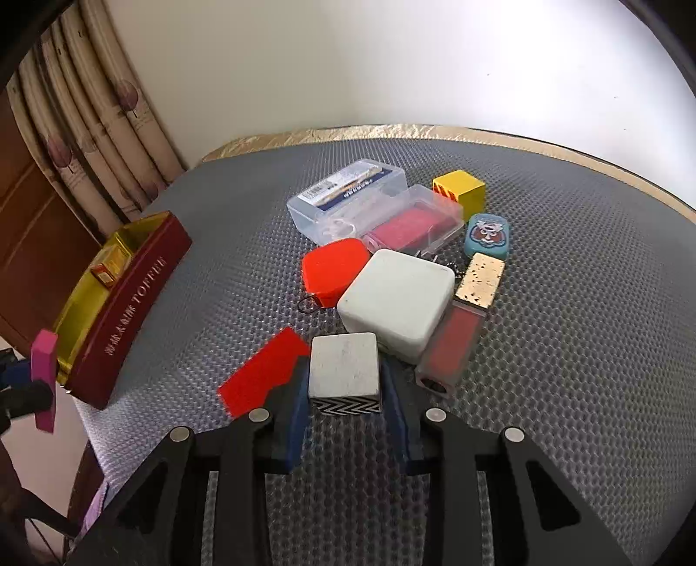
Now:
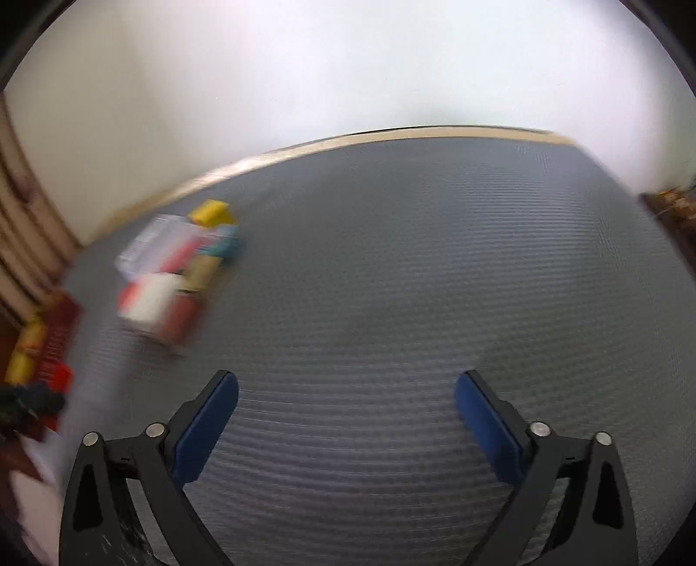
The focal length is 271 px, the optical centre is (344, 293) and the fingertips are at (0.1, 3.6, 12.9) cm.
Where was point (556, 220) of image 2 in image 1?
out of view
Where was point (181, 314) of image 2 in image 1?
[471, 343]
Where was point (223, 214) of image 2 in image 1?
[478, 195]
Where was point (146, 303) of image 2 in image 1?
[398, 303]
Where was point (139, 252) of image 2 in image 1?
[325, 196]
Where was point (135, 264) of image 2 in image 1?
[319, 211]
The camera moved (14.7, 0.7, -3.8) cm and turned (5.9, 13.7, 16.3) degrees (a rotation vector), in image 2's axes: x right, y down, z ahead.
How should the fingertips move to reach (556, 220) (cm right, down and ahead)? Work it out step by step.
Same point in image 1: out of view, so can't triangulate
Depth ≈ 16.3 cm
Right of the camera ≈ 17.2 cm
Down from the camera ≈ -5.9 cm
Offset = (right, down, depth) - fingertips = (17.2, -5.9, 16.3) - (0.1, 3.6, 12.9) = (17.1, -9.5, 3.4) cm
If I closed now, would that point be between the fingertips? no
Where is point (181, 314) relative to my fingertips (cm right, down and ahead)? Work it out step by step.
Same point in image 1: (471, 343)
Lens distortion: too large to triangulate
Depth ≈ 16.8 cm
Right of the camera ≈ -11.7 cm
Down from the camera ≈ 1.5 cm
Offset = (right, down, depth) - fingertips = (-11.7, 1.5, 16.8) - (0.1, 3.6, 12.9) = (-11.8, -2.1, 3.9) cm
If I closed now, would that point be between the fingertips? no
